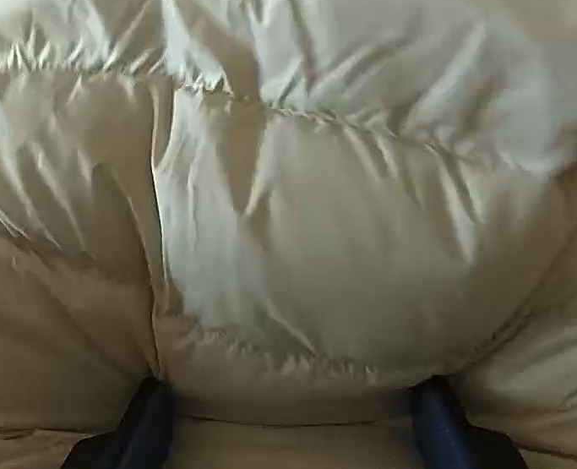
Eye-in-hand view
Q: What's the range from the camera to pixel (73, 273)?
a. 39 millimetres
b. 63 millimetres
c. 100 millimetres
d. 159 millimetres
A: c
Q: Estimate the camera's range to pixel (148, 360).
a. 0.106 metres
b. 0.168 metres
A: a
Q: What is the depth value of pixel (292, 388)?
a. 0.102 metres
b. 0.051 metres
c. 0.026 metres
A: a
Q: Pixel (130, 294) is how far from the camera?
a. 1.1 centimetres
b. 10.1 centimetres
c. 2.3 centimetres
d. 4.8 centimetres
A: b
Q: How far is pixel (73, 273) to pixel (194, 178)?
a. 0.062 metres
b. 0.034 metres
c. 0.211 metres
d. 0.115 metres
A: b
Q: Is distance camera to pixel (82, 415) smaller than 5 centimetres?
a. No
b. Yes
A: a
